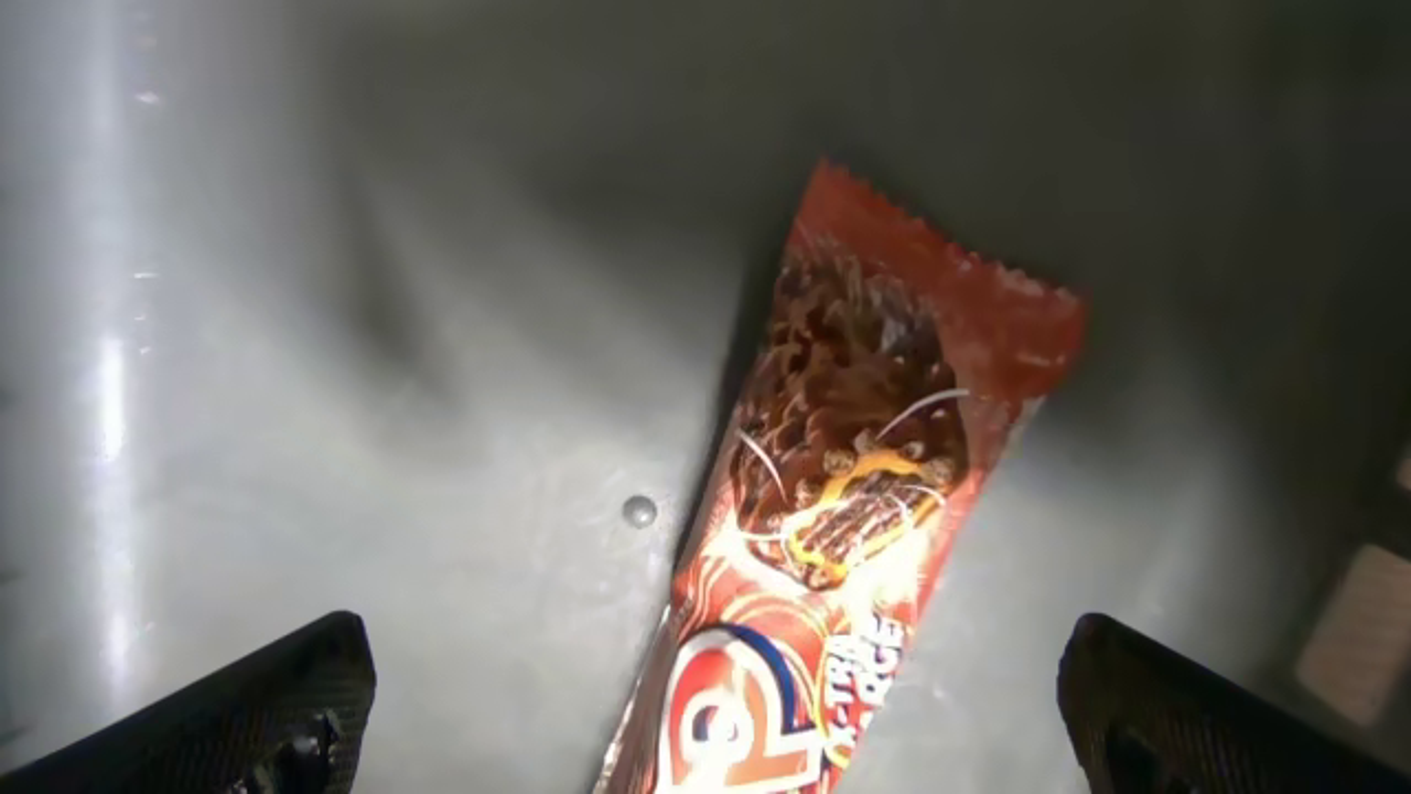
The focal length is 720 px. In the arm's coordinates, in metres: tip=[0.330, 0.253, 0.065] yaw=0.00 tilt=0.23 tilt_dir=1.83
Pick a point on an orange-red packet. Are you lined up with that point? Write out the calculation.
Orange-red packet: at (922, 340)
Where the gripper would land: (716, 553)
Offset right in the image ≈ 0.033 m
Offset up in the image ≈ 0.037 m
Image right, in the arm's axes = (cos(yaw), sin(yaw)) = (cos(0.00), sin(0.00)) = (1.000, 0.000)
Image up, in the arm's axes = (-sin(yaw), cos(yaw)) = (0.000, 1.000)
Move = offset right × image right + offset up × image up = 0.033 × (1.000, 0.000) + 0.037 × (0.000, 1.000) = (0.033, 0.037) m
Goal = tip + move = (0.330, 0.253) + (0.033, 0.037) = (0.363, 0.290) m
Length of the move = √(0.033² + 0.037²) = 0.050 m
Lined up (within 0.02 m)? 0.050 ≥ 0.02, so no
